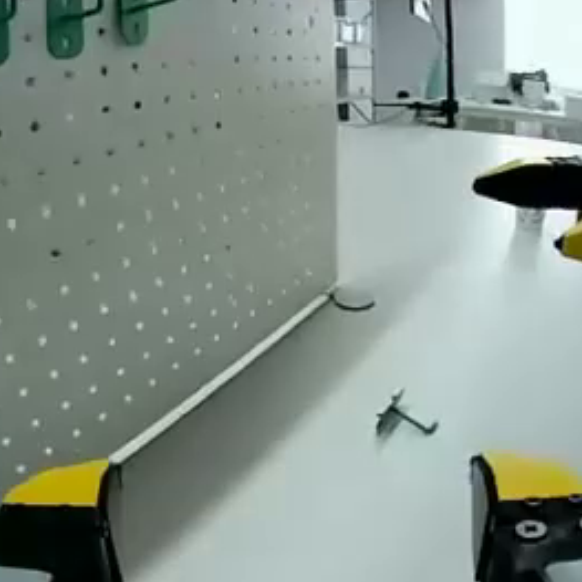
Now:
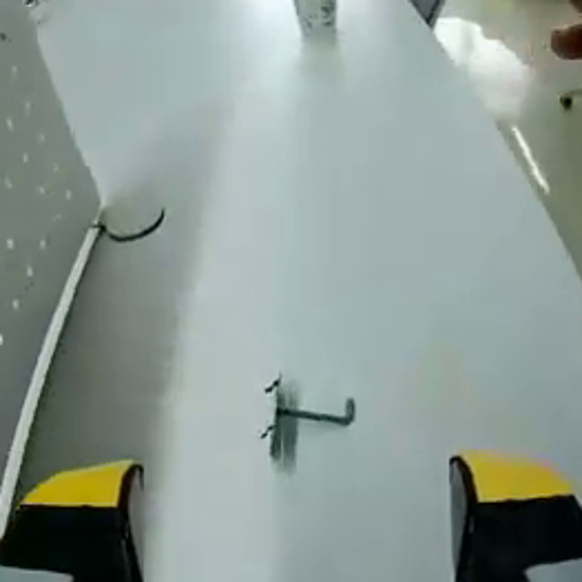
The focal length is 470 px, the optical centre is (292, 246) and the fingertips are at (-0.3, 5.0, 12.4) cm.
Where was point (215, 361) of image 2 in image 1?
[367, 383]
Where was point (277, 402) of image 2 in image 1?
[392, 403]
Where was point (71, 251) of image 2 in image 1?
[303, 301]
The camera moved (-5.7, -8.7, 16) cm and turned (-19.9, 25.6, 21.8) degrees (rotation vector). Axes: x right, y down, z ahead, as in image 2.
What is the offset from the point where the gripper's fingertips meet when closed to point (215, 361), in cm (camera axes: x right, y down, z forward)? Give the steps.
In image 1: (367, 383)
Lens distortion: small
Without the rotation = (367, 383) rotated by (19.9, -25.6, -21.8) degrees = (171, 222)
Shift in y = 222 - 361 = -139 px
Pixels from centre = 222 - 246 = -24 px
Depth = (focal length * move down - pixels from centre * move ahead) / shift = (470 * (-8.7) - (-24) * 16) / (-139) = (-4089 - (-384)) / (-139) = -3705 / (-139) = 26.7 cm
Right of the camera: about -4.5 cm
Down from the camera: about 6.8 cm
From the fingertips = (right, down, depth) - fingertips = (-4.5, 6.8, 26.7) - (-0.3, 5.0, 12.4) = (-4.2, 1.8, 14.3) cm
Between the fingers? no
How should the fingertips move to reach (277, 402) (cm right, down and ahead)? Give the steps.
In image 1: (392, 403)
Lens distortion: small
Without the rotation = (392, 403) rotated by (19.9, -25.6, -21.8) degrees = (200, 229)
Shift in y = 229 - 402 = -173 px
Pixels from centre = 229 - 246 = -17 px
Depth = (focal length * move down - pixels from centre * move ahead) / shift = (470 * (-8.7) - (-17) * 16) / (-173) = (-4089 - (-272)) / (-173) = -3817 / (-173) = 22.1 cm
Right of the camera: about -0.7 cm
Down from the camera: about 7.7 cm
From the fingertips = (right, down, depth) - fingertips = (-0.7, 7.7, 22.1) - (-0.3, 5.0, 12.4) = (-0.4, 2.7, 9.7) cm
Between the fingers? no
